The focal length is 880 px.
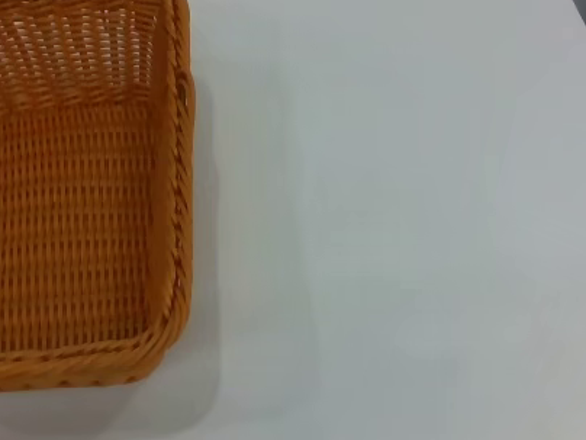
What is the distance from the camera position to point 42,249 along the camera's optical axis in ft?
1.884

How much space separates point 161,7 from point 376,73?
6.39 inches

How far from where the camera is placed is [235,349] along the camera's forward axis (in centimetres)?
52.7

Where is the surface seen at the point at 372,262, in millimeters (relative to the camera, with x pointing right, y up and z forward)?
(50, -27, 564)

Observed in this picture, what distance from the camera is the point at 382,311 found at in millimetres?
542

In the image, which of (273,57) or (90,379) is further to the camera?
(273,57)

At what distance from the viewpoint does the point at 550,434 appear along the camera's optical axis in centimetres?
49.5

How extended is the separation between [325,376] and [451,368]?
73 mm

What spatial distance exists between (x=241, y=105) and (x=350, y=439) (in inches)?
10.40

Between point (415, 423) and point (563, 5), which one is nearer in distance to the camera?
point (415, 423)

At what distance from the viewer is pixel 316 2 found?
2.317ft

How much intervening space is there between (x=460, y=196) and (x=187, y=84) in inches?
7.57

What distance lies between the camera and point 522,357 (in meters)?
0.523

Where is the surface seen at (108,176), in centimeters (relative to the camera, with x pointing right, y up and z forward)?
(-12.9, 3.1, 61.2)

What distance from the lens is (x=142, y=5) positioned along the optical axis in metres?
0.622

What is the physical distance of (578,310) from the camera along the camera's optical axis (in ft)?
1.778

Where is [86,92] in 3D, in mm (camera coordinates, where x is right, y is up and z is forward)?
(-154, 95, 657)

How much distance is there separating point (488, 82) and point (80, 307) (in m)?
0.330

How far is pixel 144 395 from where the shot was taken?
51.0cm

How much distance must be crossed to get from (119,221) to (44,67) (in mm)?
147
